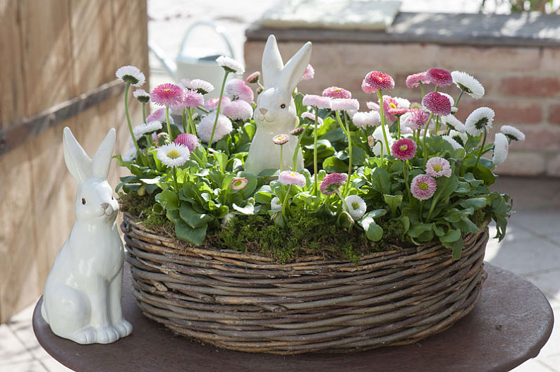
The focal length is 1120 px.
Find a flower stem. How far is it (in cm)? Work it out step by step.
Pixel: (218, 108)
Opposite edges: (209, 148), (226, 71)
Apparent span = √((226 − 209)² + (148 − 71)²) = 79 px
Actual span ≈ 9.5 cm
Depth = focal length × actual span / apparent span = 1120 × 9.5 / 79 = 134.7 cm
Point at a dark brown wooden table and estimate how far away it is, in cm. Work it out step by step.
Pixel: (446, 351)
Opposite edges: (51, 354), (551, 330)
Apparent span = √((551 − 51)² + (354 − 330)²) = 501 px
Actual span ≈ 56.0 cm
Depth = focal length × actual span / apparent span = 1120 × 56.0 / 501 = 125.2 cm
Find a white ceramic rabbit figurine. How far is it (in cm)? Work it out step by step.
Pixel: (87, 256)
Opposite edges: (85, 343), (111, 129)
Apparent span = √((111 − 85)² + (343 − 129)²) = 216 px
Actual span ≈ 24.3 cm
Depth = focal length × actual span / apparent span = 1120 × 24.3 / 216 = 126.0 cm
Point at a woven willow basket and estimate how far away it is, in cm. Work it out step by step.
Pixel: (302, 293)
Opposite edges: (135, 290), (477, 299)
Apparent span = √((477 − 135)² + (299 − 290)²) = 342 px
Actual span ≈ 37.5 cm
Depth = focal length × actual span / apparent span = 1120 × 37.5 / 342 = 122.8 cm
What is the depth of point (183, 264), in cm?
122.8
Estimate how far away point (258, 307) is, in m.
1.215
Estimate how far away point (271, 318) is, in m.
1.217
